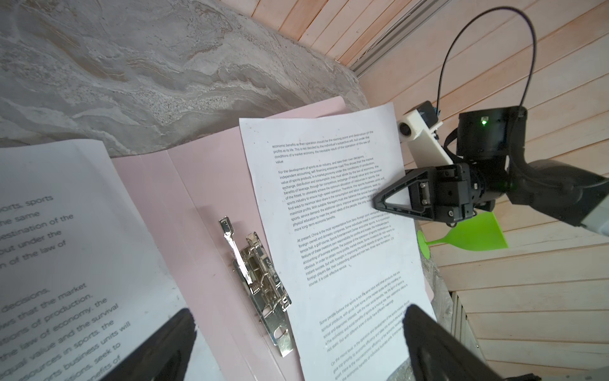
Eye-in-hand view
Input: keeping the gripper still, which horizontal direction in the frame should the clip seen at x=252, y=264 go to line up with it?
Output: right
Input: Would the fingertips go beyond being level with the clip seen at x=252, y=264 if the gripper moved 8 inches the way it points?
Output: yes
